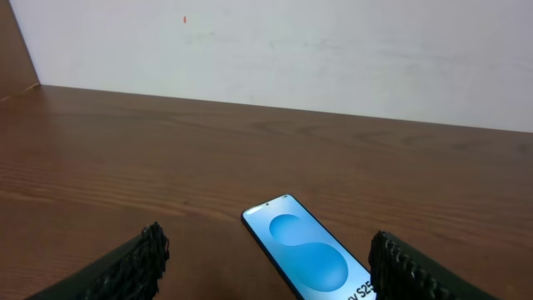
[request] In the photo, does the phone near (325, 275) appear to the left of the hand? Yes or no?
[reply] no
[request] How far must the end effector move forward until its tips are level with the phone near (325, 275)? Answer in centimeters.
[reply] The axial distance from the jaws to the phone near (325, 275) is 10.9 centimetres.
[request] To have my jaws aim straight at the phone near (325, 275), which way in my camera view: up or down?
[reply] Pointing the TCP at the phone near (325, 275) means moving it in the image down.
